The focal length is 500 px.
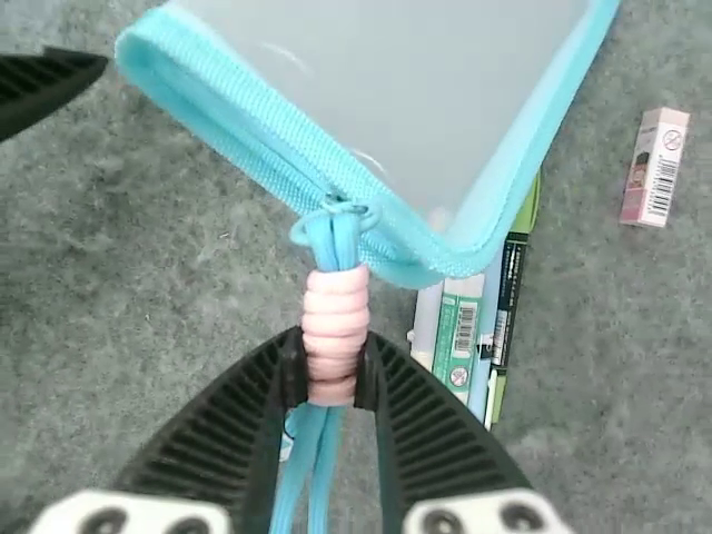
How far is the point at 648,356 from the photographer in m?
0.280

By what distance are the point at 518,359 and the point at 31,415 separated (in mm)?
243

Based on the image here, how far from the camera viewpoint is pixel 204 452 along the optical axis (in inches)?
3.46

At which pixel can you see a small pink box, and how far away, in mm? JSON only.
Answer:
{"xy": [651, 168], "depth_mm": 264}

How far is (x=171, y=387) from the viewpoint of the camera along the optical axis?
245 mm

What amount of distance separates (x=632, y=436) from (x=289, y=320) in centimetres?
20.2

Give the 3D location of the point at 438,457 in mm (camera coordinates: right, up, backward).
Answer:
(13, -34, -90)

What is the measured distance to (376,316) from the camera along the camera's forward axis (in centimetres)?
25.6

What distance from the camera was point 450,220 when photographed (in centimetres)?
25.2

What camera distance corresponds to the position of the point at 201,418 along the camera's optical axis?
9.5cm

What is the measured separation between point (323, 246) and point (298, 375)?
0.031m

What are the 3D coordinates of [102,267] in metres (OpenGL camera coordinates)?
(-0.124, 0.000, -0.236)

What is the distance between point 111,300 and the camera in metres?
0.238

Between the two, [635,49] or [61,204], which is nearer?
[61,204]

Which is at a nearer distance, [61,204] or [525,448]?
[61,204]

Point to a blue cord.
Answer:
(316,456)

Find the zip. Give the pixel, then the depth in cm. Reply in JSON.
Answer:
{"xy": [334, 210], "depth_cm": 12.0}

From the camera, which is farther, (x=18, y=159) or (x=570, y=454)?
(x=570, y=454)

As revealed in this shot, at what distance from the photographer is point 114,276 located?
23.7cm

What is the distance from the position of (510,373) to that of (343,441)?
9.5 cm
